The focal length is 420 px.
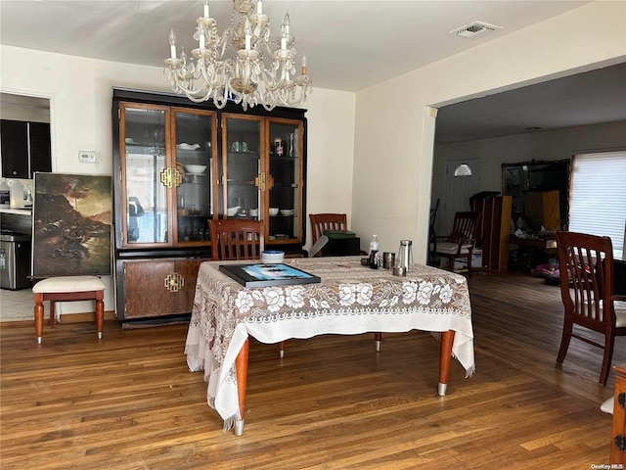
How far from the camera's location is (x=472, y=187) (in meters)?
8.70

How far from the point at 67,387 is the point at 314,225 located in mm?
2796

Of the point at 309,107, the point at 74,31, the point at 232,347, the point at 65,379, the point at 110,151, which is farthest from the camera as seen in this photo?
the point at 309,107

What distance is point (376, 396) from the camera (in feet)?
8.49

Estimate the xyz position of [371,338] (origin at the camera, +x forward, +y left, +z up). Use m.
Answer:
(3.69, -0.51, -0.90)

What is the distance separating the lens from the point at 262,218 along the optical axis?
4.21 m

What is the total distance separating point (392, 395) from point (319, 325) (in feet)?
2.54

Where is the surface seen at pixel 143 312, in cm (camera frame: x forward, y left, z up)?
(372, 149, -68)

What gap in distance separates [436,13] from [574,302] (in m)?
2.33

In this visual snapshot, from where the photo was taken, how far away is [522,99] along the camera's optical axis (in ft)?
16.4

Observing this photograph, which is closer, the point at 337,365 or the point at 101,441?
the point at 101,441

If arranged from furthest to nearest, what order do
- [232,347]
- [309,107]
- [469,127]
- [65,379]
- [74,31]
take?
[469,127], [309,107], [74,31], [65,379], [232,347]

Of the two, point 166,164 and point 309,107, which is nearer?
point 166,164

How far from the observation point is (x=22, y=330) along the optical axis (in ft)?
12.0

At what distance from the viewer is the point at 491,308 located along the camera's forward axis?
4809 millimetres

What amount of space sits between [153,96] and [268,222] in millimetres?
1552

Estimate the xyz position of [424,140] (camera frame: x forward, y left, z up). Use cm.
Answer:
(396, -103, 88)

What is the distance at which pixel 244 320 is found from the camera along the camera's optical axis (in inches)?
81.0

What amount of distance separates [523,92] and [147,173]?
13.2 ft

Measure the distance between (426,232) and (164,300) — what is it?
2.50m

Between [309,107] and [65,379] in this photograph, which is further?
[309,107]

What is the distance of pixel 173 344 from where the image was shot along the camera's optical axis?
11.1 ft

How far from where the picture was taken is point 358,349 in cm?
340
